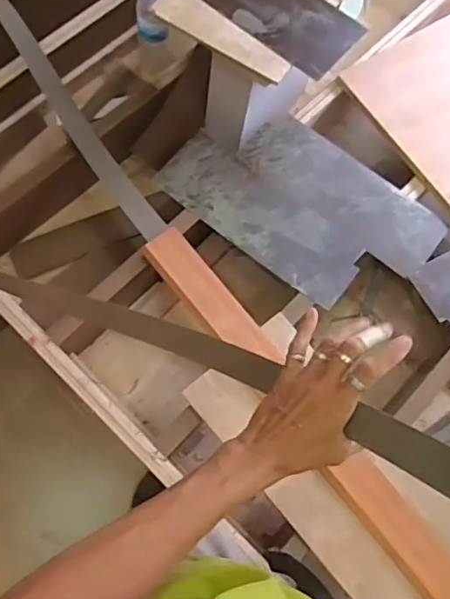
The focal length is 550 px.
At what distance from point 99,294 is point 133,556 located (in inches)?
29.56

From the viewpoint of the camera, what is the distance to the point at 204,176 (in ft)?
3.897

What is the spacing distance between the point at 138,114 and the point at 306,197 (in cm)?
42.2

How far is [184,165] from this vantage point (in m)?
1.195

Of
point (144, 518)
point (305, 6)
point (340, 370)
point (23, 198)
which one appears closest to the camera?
point (144, 518)

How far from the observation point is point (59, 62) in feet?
4.221

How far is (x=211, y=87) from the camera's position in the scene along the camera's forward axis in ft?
4.033

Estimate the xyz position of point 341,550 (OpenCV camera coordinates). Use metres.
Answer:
(0.209, 0.451, 0.966)

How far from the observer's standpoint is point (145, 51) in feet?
4.561

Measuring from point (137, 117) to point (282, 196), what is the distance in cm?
37.5

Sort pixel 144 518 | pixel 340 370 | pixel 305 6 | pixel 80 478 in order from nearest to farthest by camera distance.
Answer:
1. pixel 144 518
2. pixel 340 370
3. pixel 305 6
4. pixel 80 478

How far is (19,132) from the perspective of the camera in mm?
1349

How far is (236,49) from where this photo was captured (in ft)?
3.423

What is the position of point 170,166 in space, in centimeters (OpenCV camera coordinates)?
(-12.1, -29.1, 120.8)

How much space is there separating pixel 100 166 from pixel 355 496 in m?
0.831

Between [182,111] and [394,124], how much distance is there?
485 millimetres

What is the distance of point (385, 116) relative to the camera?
4.202 ft

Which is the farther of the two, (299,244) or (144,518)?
(299,244)

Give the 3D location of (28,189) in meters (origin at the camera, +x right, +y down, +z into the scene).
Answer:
(-0.433, -0.241, 1.198)

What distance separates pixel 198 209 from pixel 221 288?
20.8 cm

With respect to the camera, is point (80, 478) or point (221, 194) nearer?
point (221, 194)

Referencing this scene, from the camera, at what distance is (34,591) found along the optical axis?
13.28 inches

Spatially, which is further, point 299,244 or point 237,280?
point 237,280
